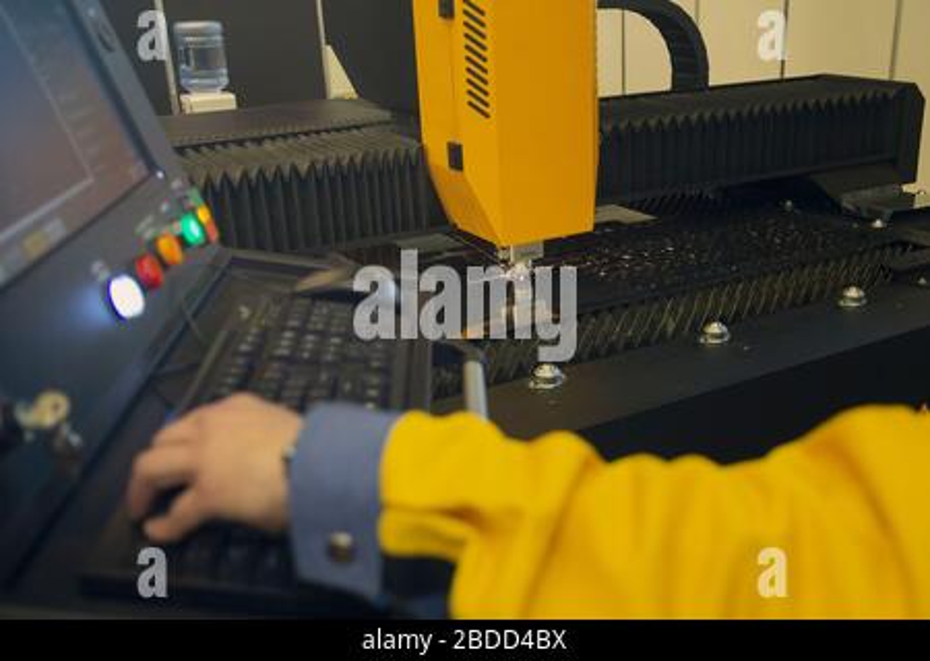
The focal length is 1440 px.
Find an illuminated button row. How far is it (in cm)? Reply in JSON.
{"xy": [160, 261], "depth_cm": 126.3}
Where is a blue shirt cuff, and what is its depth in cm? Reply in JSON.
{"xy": [339, 498], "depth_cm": 98.4}
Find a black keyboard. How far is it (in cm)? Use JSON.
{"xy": [292, 381], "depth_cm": 113.7}
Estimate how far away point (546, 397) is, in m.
1.442
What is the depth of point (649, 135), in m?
1.777
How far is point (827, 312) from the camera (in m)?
1.662
